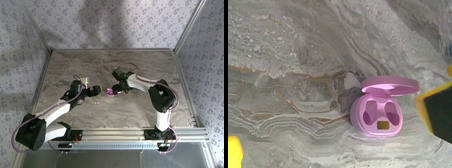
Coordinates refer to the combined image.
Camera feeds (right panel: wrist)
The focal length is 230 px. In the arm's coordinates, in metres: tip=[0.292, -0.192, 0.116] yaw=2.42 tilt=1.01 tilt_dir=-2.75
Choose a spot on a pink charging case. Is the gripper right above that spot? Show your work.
Pink charging case: pixel (379, 116)
Spot straight below the gripper: (274, 152)
Error right in the picture ≈ 0.091 m
Error up in the picture ≈ 0.035 m
Picture right, in the arm's axes = (cos(yaw), sin(yaw)) = (cos(2.42), sin(2.42)) = (-0.751, 0.661)
Picture up, in the arm's axes = (-sin(yaw), cos(yaw)) = (-0.661, -0.751)
Move = error right × picture right + error up × picture up = 0.091 × (-0.751, 0.661) + 0.035 × (-0.661, -0.751) = (-0.091, 0.034) m
New position = tip + move = (0.292, -0.192) + (-0.091, 0.034) = (0.201, -0.158) m
Length of the move = √((-0.091)² + 0.034²) = 0.097 m
Lined up (within 0.02 m)? 0.097 ≥ 0.02, so no
